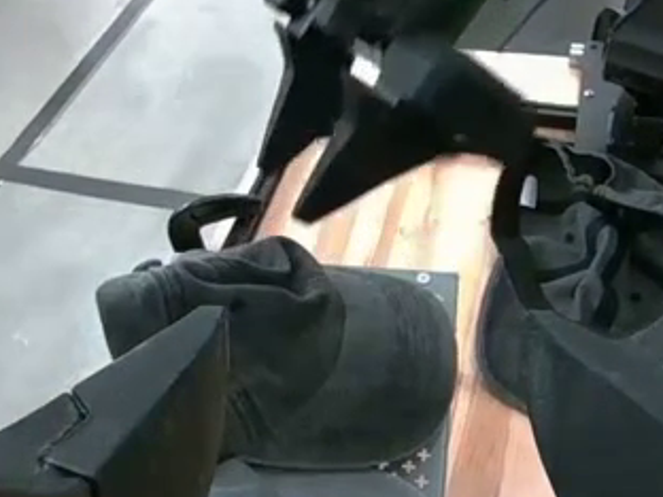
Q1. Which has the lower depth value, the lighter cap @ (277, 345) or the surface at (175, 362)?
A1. The surface at (175, 362).

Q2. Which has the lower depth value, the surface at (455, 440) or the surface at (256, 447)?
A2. The surface at (256, 447).

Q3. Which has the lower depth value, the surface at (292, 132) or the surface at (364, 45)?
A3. The surface at (364, 45).

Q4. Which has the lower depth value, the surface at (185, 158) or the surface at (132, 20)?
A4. The surface at (185, 158).

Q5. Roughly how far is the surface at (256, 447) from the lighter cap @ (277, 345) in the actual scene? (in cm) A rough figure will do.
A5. 5 cm.

